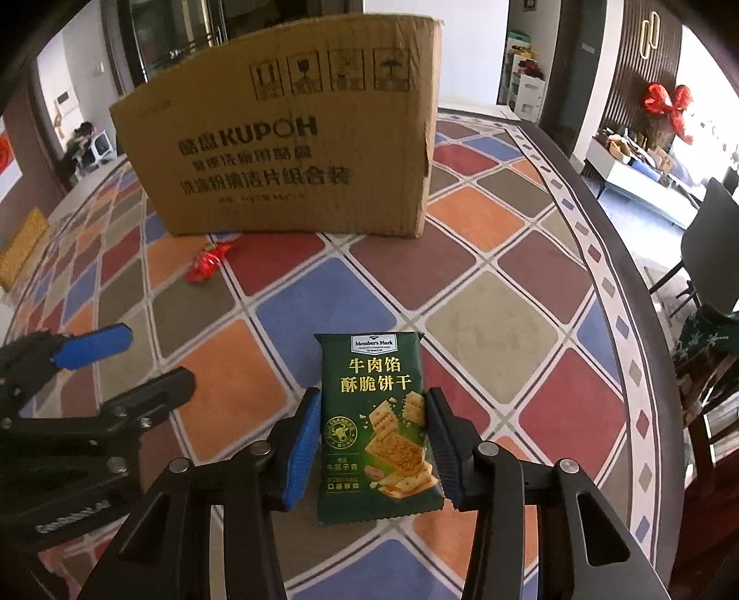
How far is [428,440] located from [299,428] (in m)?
0.053

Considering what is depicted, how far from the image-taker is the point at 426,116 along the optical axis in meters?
0.117

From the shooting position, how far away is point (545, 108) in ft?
6.813

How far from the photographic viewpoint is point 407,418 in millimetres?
112

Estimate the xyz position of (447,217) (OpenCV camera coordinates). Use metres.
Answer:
(0.059, -0.080, 0.213)

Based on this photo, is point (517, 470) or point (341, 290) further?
point (341, 290)

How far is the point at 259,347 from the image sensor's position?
15.8cm

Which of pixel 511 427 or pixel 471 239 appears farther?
pixel 471 239

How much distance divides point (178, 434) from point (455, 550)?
161 mm

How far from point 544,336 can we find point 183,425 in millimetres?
226

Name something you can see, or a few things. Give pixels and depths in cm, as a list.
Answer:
- green cracker packet [377,429]: 10.9 cm

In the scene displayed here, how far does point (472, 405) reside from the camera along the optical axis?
137 mm

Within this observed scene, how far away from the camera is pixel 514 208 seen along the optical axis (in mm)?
222

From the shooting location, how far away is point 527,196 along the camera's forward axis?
0.235m

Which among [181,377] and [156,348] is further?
[156,348]

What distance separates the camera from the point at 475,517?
4.18 inches

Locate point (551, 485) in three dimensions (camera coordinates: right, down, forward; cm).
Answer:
(5.3, 5.0, 6.2)

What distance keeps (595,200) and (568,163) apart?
8.6 cm
